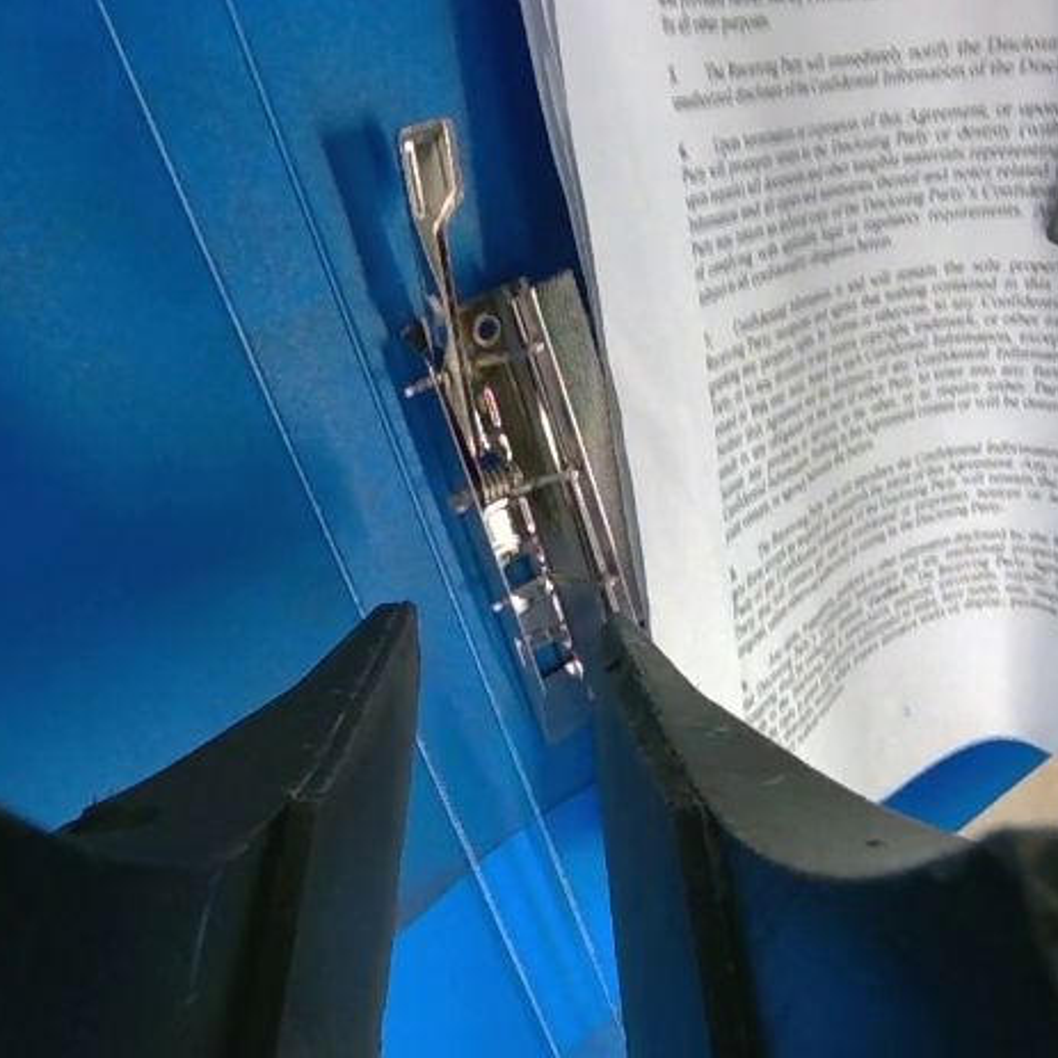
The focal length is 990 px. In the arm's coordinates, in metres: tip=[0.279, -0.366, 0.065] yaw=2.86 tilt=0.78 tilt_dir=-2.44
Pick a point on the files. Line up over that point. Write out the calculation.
Files: at (931, 373)
Going straight down, the gripper lands at: (375, 553)
Gap right in the image ≈ 0.143 m
Gap up in the image ≈ 0.029 m
Image right, in the arm's axes = (cos(yaw), sin(yaw)) = (cos(2.86), sin(2.86)) = (-0.961, 0.278)
Image up, in the arm's axes = (-sin(yaw), cos(yaw)) = (-0.278, -0.961)
Move = gap right · image right + gap up · image up = 0.143 · (-0.961, 0.278) + 0.029 · (-0.278, -0.961) = (-0.145, 0.012) m
New position = tip + move = (0.279, -0.366) + (-0.145, 0.012) = (0.134, -0.354) m
Distance to move = √((-0.145)² + 0.012²) = 0.145 m
Already lined up (within 0.02 m)? 0.145 ≥ 0.02, so no
